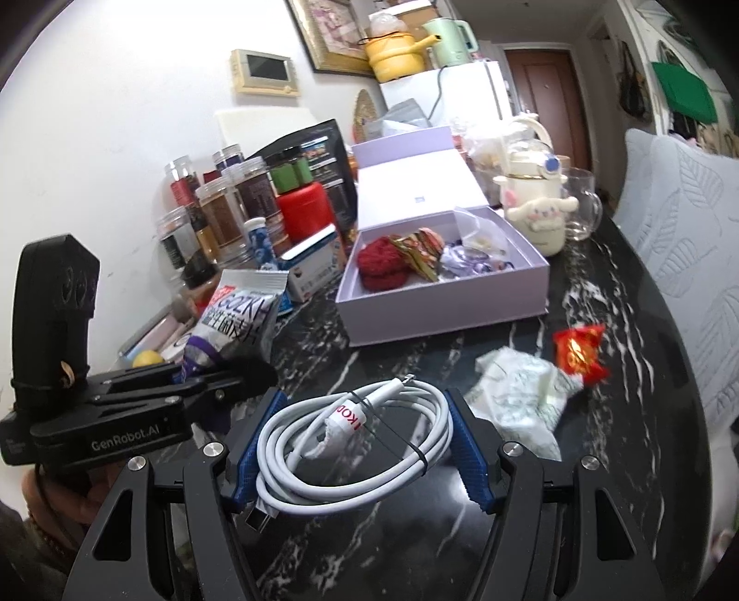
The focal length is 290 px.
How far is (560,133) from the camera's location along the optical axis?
8.008 ft

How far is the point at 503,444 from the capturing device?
7.4cm

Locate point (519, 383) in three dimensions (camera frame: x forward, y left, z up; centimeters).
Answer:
(15.7, -9.9, -4.3)

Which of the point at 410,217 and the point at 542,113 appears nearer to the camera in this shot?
the point at 410,217

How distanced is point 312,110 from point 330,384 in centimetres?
87.2

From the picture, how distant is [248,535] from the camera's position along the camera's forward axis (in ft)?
0.517

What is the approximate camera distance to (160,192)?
42.1 cm

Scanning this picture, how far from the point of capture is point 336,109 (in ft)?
2.715

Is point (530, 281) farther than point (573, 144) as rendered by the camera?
No

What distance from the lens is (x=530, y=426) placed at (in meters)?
0.136

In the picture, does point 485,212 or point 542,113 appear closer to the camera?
point 485,212

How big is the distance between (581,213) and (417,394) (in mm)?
421

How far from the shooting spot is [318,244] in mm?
439

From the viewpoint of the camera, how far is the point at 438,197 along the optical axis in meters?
0.447

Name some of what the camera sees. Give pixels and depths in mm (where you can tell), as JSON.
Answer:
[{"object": "coiled white cable", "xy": [350, 435]}, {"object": "open lilac box", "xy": [443, 301], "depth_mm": 269}]

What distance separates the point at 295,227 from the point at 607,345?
1.599 feet

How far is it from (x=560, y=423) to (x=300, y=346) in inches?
11.47

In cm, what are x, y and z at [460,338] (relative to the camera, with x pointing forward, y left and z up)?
(27.6, -9.8, -2.3)
